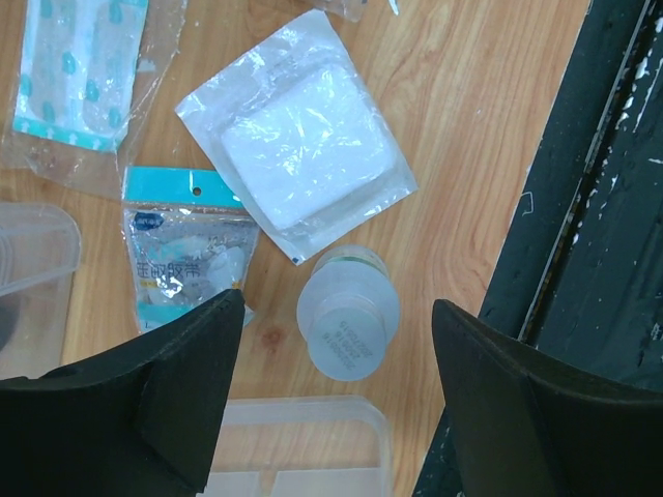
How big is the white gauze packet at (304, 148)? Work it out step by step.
Physical size: about 11.2 cm
Edges: (245, 53), (354, 227)
Size in pixels = sqrt((354 - 245)^2 + (227 - 53)^2) = 205 px
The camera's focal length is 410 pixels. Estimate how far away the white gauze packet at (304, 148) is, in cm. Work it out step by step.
Distance from the camera = focal length * physical size / size in pixels = 410 * 11.2 / 205 = 22.4 cm
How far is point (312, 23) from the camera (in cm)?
21.3
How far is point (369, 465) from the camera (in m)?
0.259
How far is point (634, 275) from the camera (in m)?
0.234
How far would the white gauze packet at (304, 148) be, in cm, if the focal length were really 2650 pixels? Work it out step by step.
Distance from the camera = focal length * physical size / size in pixels = 2650 * 11.2 / 205 = 144.8 cm
